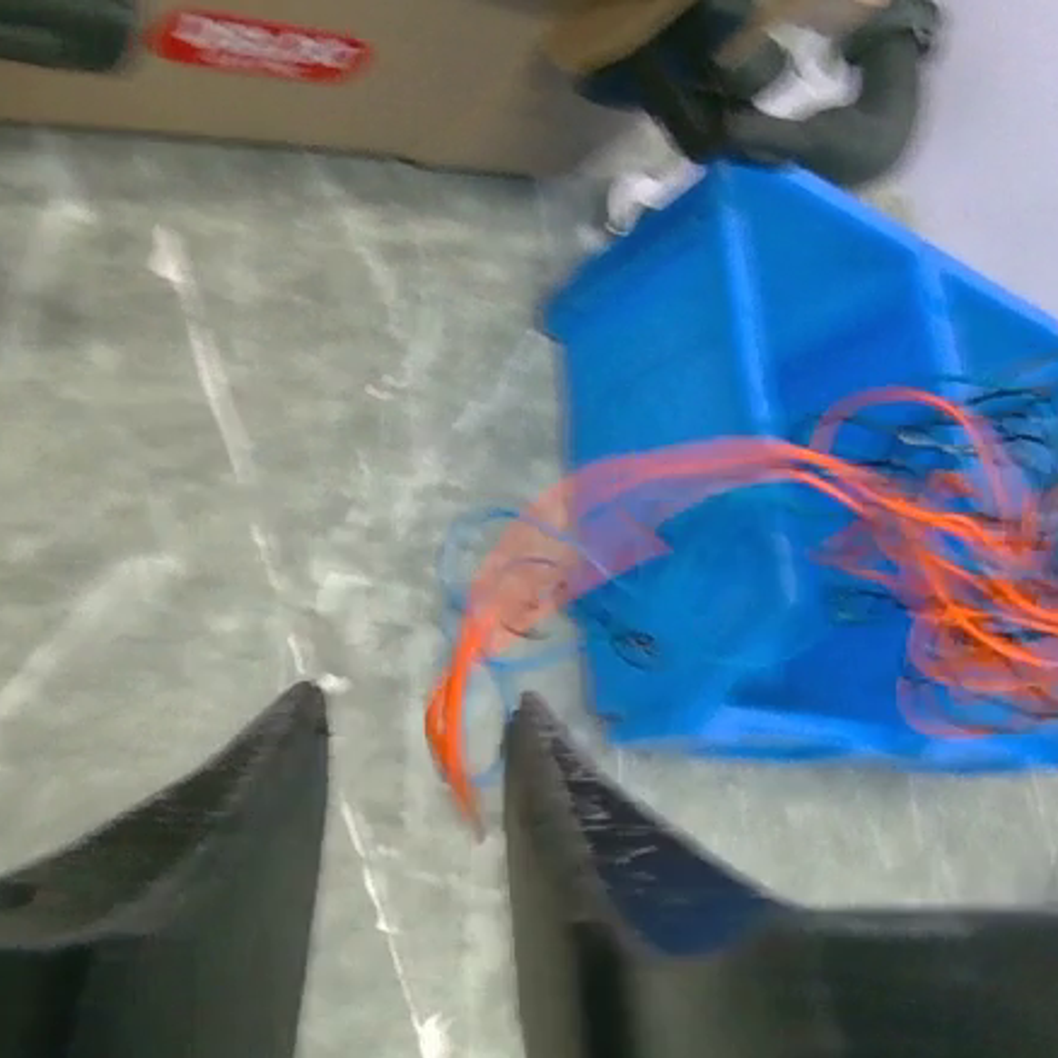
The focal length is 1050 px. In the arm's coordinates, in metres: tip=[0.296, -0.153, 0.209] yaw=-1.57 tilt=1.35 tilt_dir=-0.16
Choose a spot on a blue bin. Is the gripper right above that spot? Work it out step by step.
Blue bin: pixel (849, 291)
Going straight down, the gripper lands at: (51, 868)
Error right in the image: about 0.306 m
Error up in the image: about 0.290 m
Image right, in the arm's axes = (cos(yaw), sin(yaw)) = (cos(-1.57), sin(-1.57)) = (0.001, -1.000)
Image up, in the arm's axes = (-sin(yaw), cos(yaw)) = (1.000, 0.001)
Move = error right * image right + error up * image up = 0.306 * (0.001, -1.000) + 0.290 * (1.000, 0.001) = (0.290, -0.306) m
Goal = tip + move = (0.296, -0.153) + (0.290, -0.306) = (0.586, -0.459) m
Length of the move = sqrt(0.290^2 + (-0.306)^2) = 0.422 m
Lined up (within 0.02 m)? 0.422 >= 0.02, so no
